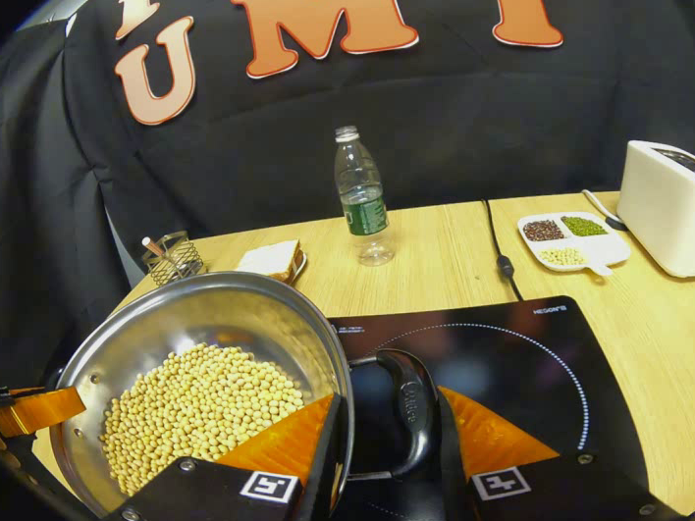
1. Find the depth of the pot at x=183, y=320. (Unit: metres) Just the number.
0.264
2. I want to know how far the black induction cooktop at x=526, y=369 is from the camera. (Unit: metres) Just the number.
0.199
3. How far is the point at x=569, y=345 from me, looking through this camera, in metres? Just the number.
0.201
4. I need the actual distance from the pot at x=183, y=320 to the point at x=146, y=322, not the on-screen one. (Unit: metres) Just the number.
0.041
